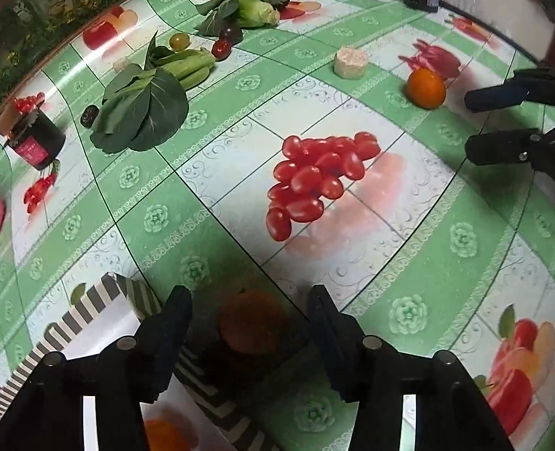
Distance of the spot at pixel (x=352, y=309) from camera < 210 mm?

yes

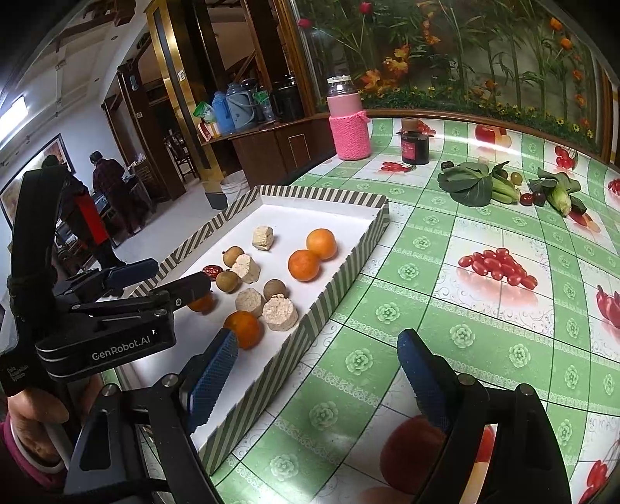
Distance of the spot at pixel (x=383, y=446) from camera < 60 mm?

no

